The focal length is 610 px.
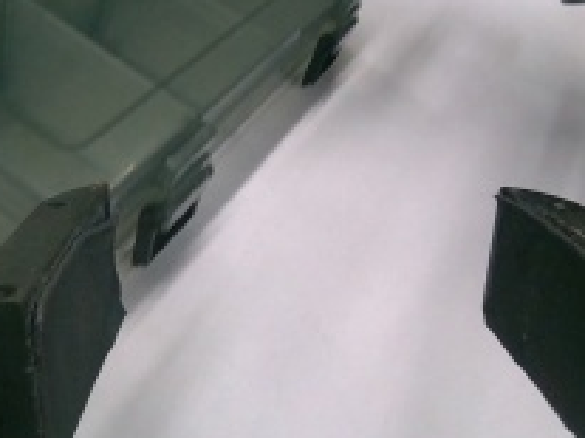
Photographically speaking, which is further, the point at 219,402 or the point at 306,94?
the point at 306,94

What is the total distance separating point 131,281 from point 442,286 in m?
0.107

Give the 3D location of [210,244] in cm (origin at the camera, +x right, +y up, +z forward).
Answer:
(-2.5, -0.8, 18.7)

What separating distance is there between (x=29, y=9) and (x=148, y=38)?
5.4cm

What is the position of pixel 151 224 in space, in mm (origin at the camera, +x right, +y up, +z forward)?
(-36, -1, 154)

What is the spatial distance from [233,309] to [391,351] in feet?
0.168

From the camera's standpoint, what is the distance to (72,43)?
0.525ft

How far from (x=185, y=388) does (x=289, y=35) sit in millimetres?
113

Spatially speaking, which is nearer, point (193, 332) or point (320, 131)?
point (193, 332)

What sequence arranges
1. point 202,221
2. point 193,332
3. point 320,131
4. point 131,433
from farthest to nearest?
point 320,131 > point 202,221 > point 193,332 > point 131,433

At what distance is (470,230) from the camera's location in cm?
24.0

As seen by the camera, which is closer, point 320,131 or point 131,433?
point 131,433

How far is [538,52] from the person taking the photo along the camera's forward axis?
0.354m

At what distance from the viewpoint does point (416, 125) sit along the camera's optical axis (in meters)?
0.268

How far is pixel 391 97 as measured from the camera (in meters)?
0.273

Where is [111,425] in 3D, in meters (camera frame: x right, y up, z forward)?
(-0.044, -0.050, 0.144)

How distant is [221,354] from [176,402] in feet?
0.063

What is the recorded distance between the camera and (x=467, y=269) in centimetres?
22.6

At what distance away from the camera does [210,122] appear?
0.537 ft

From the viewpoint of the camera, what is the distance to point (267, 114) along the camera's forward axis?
234 millimetres

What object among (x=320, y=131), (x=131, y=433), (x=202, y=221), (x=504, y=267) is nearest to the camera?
(x=504, y=267)

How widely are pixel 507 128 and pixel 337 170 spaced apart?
108 mm

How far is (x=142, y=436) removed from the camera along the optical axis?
14.5cm
